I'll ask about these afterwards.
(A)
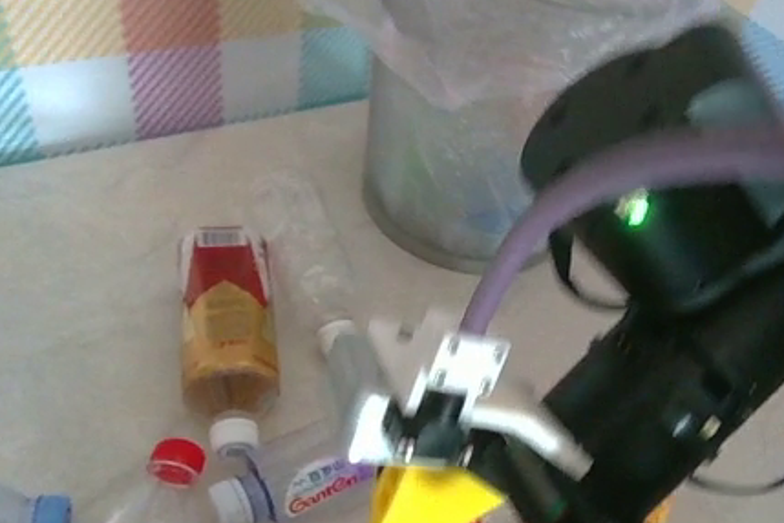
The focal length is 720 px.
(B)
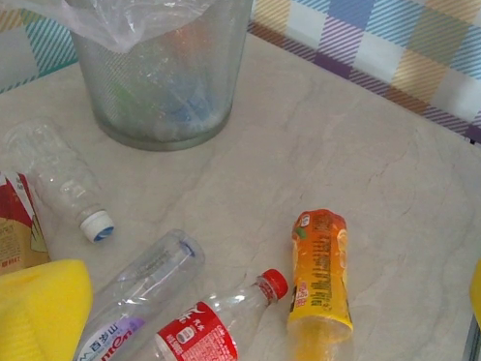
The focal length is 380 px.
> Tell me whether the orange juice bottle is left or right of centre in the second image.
right
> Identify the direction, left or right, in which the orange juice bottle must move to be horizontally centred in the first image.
right
